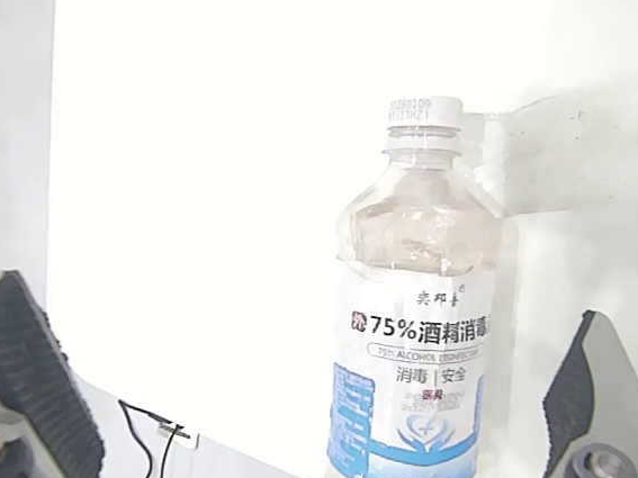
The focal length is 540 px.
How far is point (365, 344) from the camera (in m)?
0.210
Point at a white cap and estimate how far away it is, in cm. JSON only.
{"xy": [432, 109], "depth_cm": 19.6}
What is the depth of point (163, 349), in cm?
33.4
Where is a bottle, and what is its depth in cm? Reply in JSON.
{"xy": [422, 236], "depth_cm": 19.6}
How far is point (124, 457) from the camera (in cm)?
124.7
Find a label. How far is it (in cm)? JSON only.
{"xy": [412, 335], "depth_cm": 20.2}
